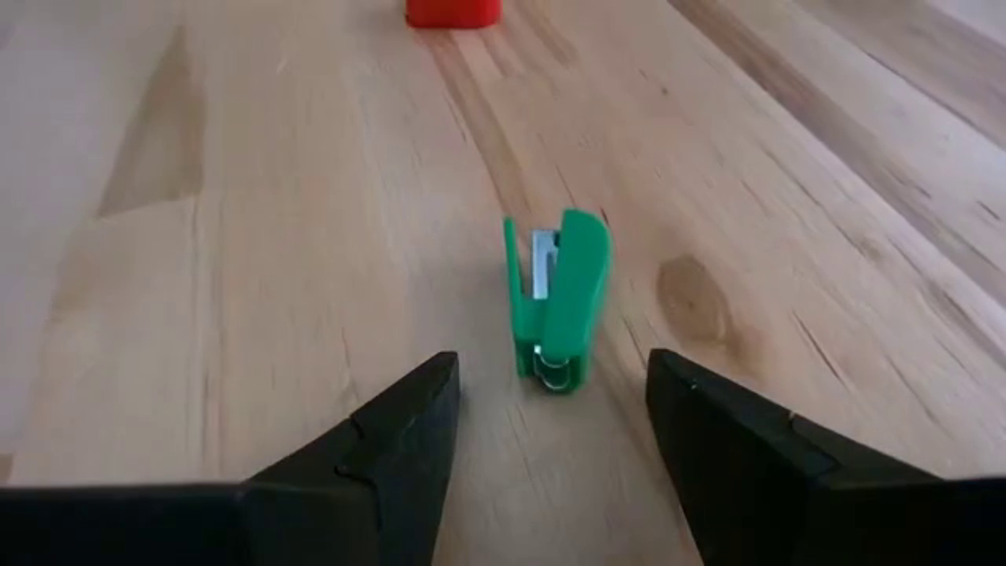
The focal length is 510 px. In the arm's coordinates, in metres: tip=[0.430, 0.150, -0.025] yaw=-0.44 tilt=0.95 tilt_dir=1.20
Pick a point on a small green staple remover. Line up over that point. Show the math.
Small green staple remover: at (558, 302)
Where the gripper would land: (561, 372)
Offset right in the image ≈ 0.000 m
Offset up in the image ≈ 0.010 m
Image right, in the arm's axes = (cos(yaw), sin(yaw)) = (cos(-0.44), sin(-0.44)) = (0.905, -0.426)
Image up, in the arm's axes = (-sin(yaw), cos(yaw)) = (0.426, 0.905)
Move = offset right · image right + offset up · image up = 0.000 · (0.905, -0.426) + 0.010 · (0.426, 0.905) = (0.004, 0.009) m
New position = tip + move = (0.430, 0.150) + (0.004, 0.009) = (0.434, 0.159) m
Length of the move = √(0.004² + 0.009²) = 0.010 m
Already lined up (within 0.02 m)? 0.010 < 0.02, so yes
